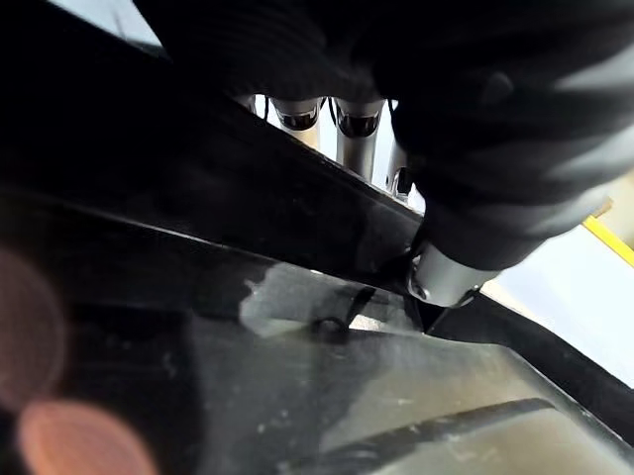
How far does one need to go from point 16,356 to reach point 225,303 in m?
0.046

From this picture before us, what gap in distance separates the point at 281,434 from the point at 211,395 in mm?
20

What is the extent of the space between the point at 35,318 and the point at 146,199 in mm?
39

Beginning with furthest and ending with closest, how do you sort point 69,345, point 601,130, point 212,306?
1. point 212,306
2. point 69,345
3. point 601,130

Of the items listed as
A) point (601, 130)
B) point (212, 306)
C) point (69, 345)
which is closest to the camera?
point (601, 130)

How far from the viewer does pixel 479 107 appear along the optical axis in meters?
0.048

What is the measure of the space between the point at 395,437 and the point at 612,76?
0.088 meters

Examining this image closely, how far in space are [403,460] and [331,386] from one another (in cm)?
2.6

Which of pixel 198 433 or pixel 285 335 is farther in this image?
pixel 285 335

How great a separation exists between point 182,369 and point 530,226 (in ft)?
0.275

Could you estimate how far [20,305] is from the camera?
68 millimetres

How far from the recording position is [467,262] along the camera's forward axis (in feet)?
0.259

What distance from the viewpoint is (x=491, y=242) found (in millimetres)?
69

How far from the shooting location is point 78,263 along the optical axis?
0.080 m

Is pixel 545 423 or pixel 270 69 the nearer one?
pixel 270 69

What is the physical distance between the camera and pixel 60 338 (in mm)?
68

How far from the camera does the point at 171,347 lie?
0.258 ft

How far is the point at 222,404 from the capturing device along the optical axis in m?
0.075

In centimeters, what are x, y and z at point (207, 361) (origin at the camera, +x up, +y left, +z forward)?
(-2.8, 3.0, 8.0)

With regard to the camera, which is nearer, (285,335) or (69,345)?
(69,345)

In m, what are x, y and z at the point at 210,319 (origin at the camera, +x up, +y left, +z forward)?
(-0.018, 0.033, 0.089)

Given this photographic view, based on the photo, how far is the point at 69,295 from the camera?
7.4cm

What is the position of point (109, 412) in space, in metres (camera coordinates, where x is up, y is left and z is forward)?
(-0.032, 0.044, 0.063)
